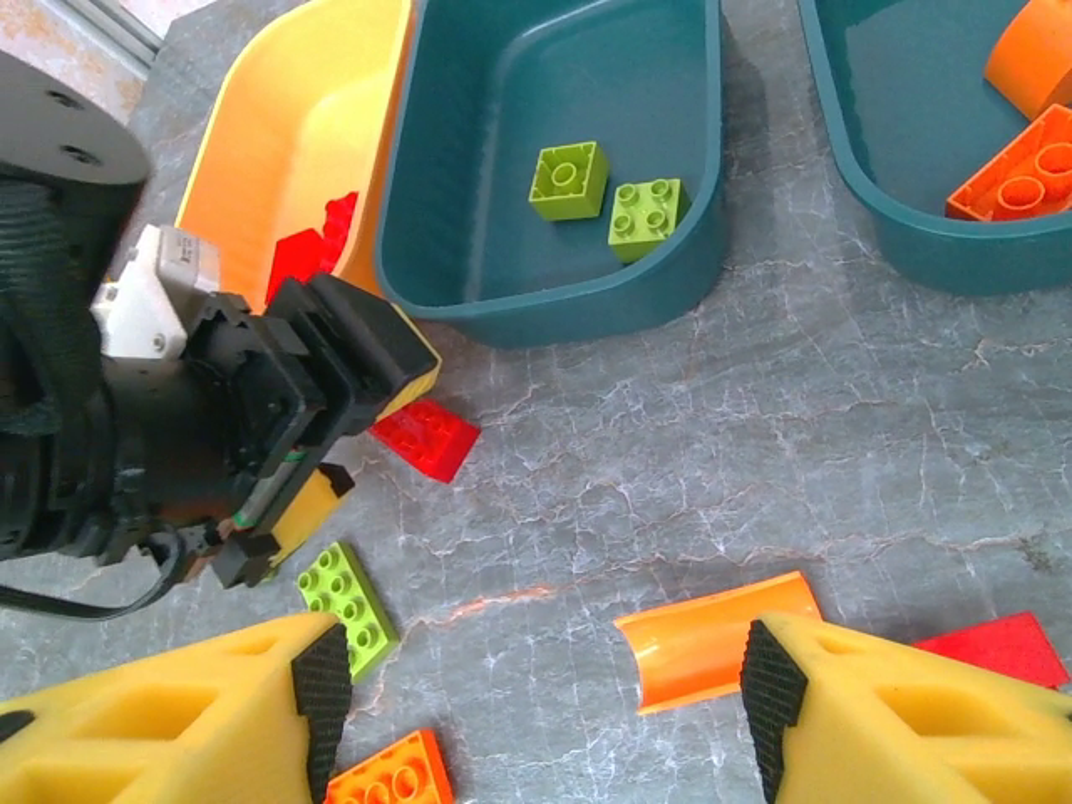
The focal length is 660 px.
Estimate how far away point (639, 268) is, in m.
0.24
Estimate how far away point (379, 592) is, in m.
0.33
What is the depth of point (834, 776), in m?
0.07
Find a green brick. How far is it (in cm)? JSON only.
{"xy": [337, 587], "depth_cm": 32.9}
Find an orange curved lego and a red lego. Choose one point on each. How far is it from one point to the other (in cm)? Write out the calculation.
Orange curved lego: pixel (687, 644), depth ≈ 22.5 cm
Red lego: pixel (432, 439), depth ≈ 31.7 cm
Difference in the image plane ≈ 12.2 cm
Depth difference = 31.7 − 22.5 = 9.2 cm
Straight-line distance = √(difference in the image plane² + depth difference²) = √(12.2² + 9.2²) = 15.3 cm
